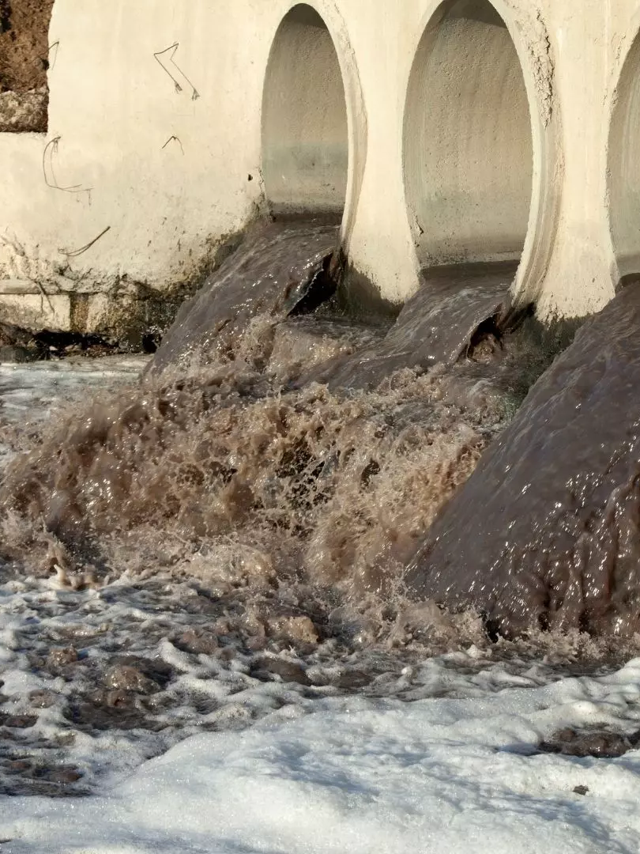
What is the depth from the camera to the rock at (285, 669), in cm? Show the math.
Edges: (253, 661), (312, 681)
Physical span across the line of sight: about 19.2 cm
Span in the image = sqrt((312 - 253)^2 + (681 - 661)^2) = 62 px
Focal length: about 1530 px
Depth = focal length * physical span / span in the image = 1530 * 19.2 / 62 = 473.8 cm
